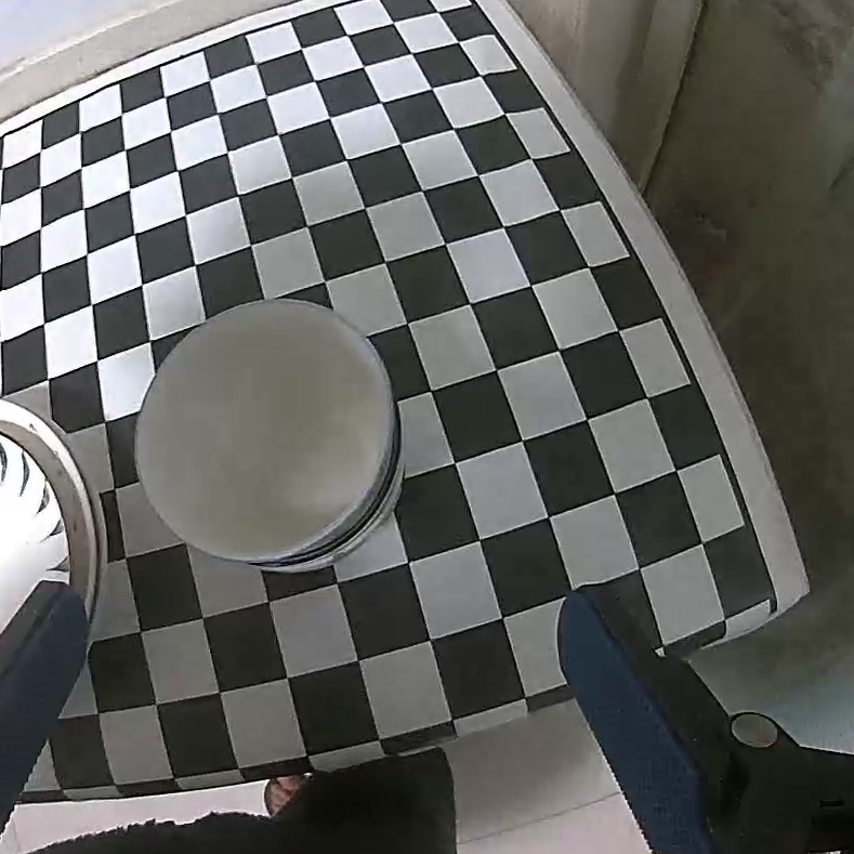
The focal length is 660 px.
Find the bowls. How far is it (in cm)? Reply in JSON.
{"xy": [266, 433], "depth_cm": 27.2}
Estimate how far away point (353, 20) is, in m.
0.477
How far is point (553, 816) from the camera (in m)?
0.974
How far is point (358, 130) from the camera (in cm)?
43.3
